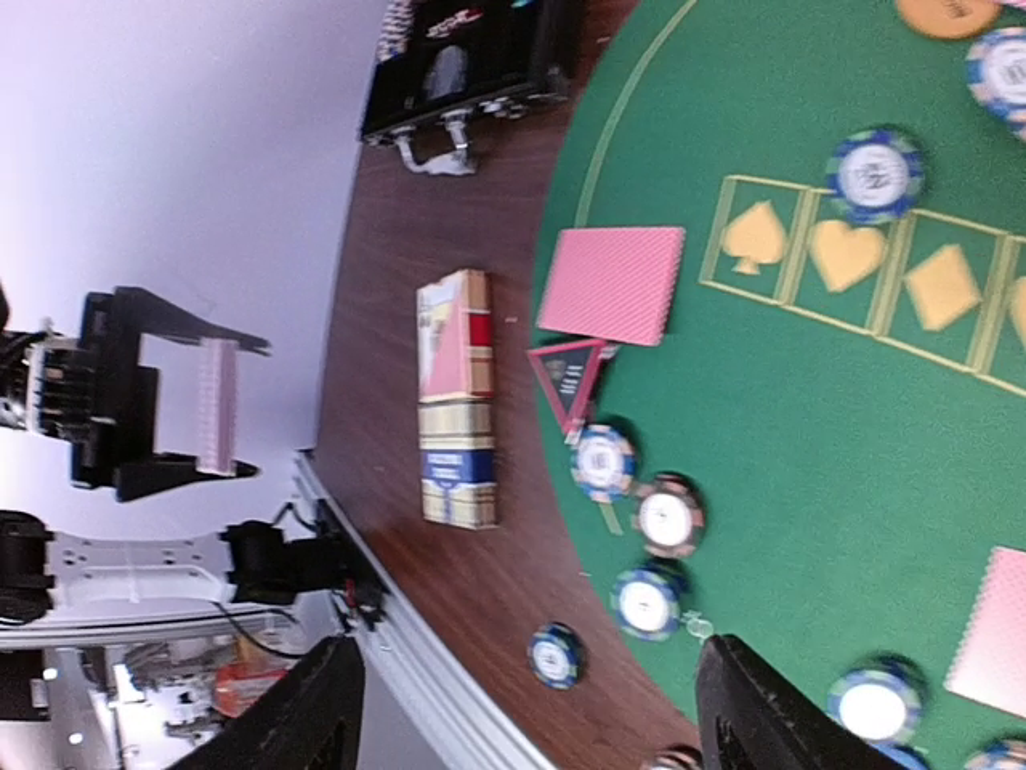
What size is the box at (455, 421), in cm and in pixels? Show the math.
Actual span ~ 18.2 cm
Endpoints: (453, 273), (458, 525)
Span in the image = sqrt((458 - 453)**2 + (525 - 273)**2) = 252 px
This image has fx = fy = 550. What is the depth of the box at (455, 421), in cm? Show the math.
Distance = focal length * actual span / span in the image = 550 * 18.2 / 252 = 39.7 cm
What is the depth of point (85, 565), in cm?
37.3
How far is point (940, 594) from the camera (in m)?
0.157
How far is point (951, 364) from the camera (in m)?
0.161
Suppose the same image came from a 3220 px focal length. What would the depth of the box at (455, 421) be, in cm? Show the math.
Distance = focal length * actual span / span in the image = 3220 * 18.2 / 252 = 232.6 cm
